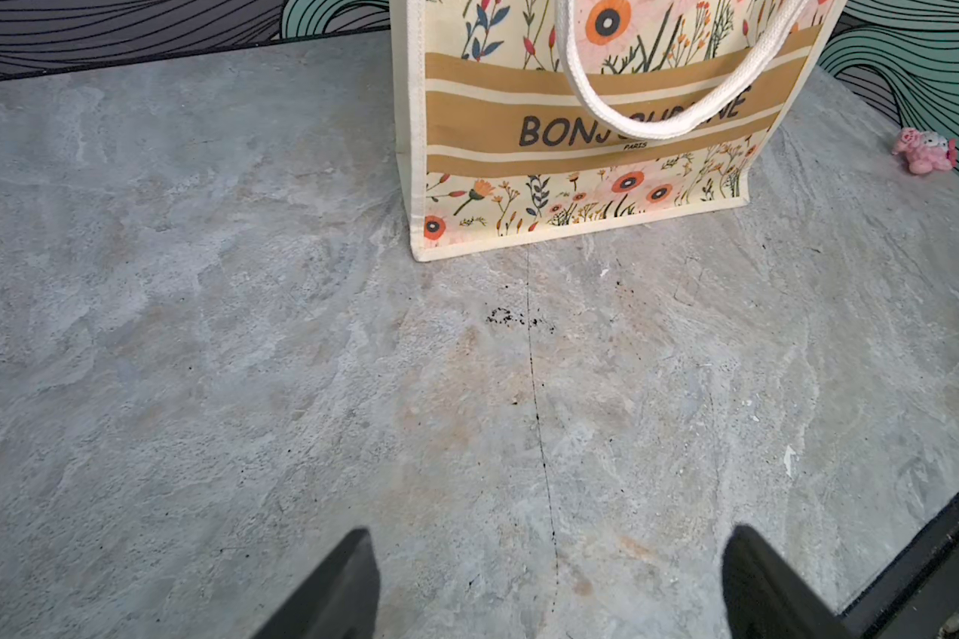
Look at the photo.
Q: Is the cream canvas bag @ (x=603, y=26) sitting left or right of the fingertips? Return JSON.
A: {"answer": "right"}
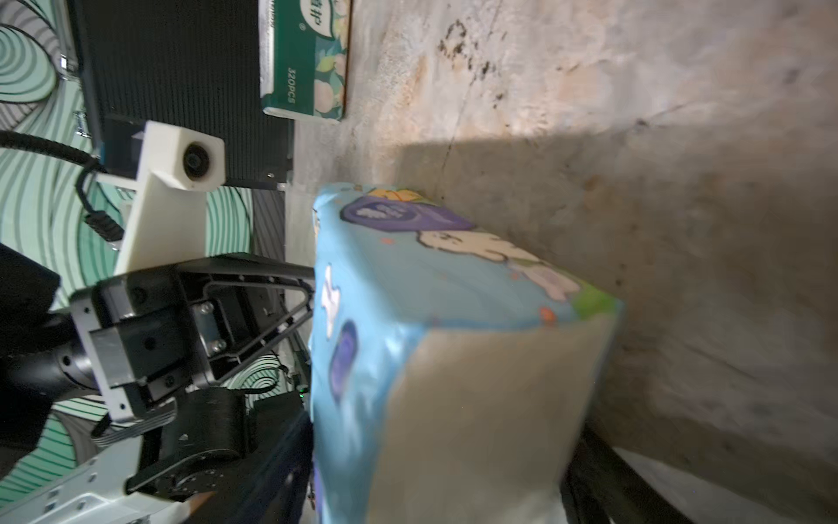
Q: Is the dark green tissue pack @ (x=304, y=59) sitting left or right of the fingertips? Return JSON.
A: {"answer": "left"}
